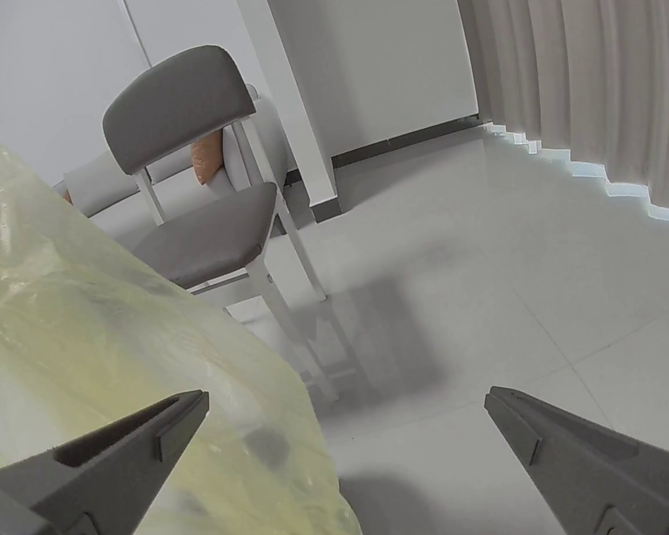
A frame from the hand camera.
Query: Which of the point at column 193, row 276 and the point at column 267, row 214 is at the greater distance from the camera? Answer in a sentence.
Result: Comparing the point at column 267, row 214 and the point at column 193, row 276, the more distant object is the point at column 267, row 214.
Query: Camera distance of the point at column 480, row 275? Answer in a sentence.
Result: Measured from the camera, the point at column 480, row 275 is 83.7 cm away.
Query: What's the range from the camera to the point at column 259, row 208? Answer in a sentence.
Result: Along the camera's viewing axis, the point at column 259, row 208 is 57.2 cm out.
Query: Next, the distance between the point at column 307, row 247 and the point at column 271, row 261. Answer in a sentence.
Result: The direct distance between the point at column 307, row 247 and the point at column 271, row 261 works out to 17.0 cm.
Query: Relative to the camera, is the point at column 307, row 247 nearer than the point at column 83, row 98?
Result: Yes.
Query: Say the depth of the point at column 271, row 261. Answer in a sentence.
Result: The point at column 271, row 261 has a depth from the camera of 130.3 cm.
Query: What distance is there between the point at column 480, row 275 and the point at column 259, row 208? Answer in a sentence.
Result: The point at column 259, row 208 lies at a distance from the point at column 480, row 275 of about 64.9 cm.
